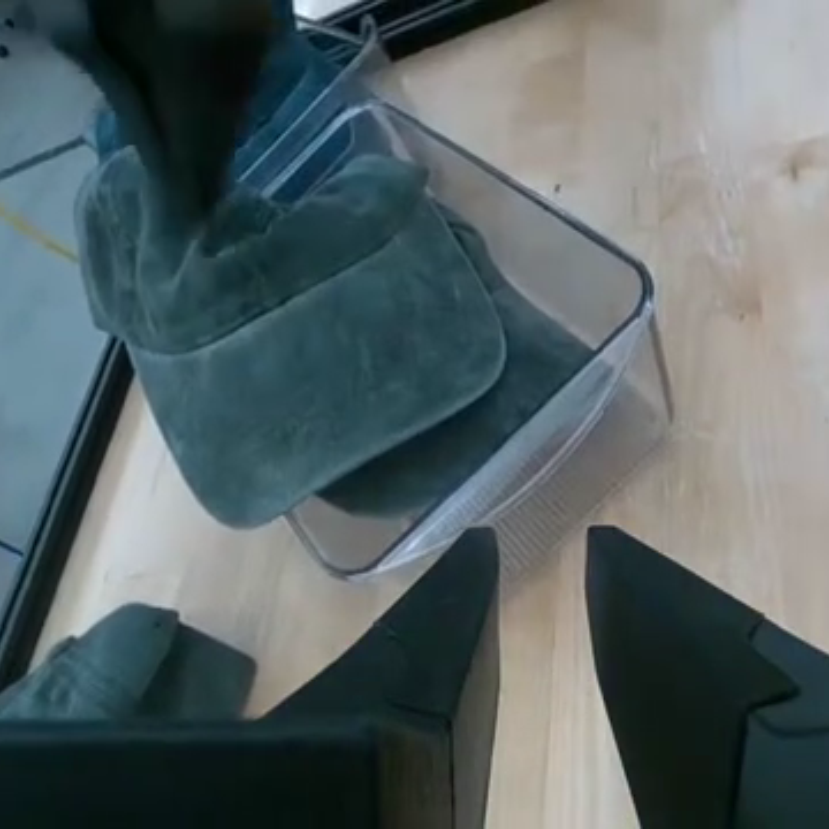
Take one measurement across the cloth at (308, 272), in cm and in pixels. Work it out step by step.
Physical span ~ 12.7 cm
Edge pixels: (136, 369), (431, 203)
Apparent span = sqrt((431 - 136)**2 + (369 - 203)**2) = 338 px
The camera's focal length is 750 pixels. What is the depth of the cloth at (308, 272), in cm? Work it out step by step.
Depth = focal length * physical span / apparent span = 750 * 12.7 / 338 = 28.2 cm
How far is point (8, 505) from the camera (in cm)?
213.3
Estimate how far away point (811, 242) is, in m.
0.35
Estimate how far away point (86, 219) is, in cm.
29.3
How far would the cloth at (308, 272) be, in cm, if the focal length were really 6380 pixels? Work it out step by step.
Depth = focal length * physical span / apparent span = 6380 * 12.7 / 338 = 239.7 cm
